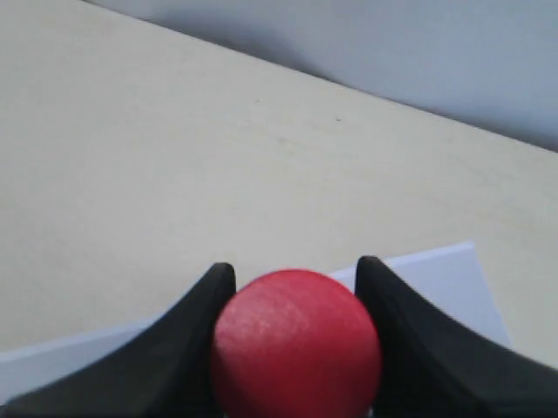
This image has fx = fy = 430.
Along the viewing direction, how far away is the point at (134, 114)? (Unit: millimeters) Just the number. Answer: 237
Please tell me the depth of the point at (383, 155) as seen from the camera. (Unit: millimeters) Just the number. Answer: 218
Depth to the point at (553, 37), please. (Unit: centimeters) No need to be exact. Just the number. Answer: 18
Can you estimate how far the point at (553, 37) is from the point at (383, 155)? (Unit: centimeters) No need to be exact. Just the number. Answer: 8
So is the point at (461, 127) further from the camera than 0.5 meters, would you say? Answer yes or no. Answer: no
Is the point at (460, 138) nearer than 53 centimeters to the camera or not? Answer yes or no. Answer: yes
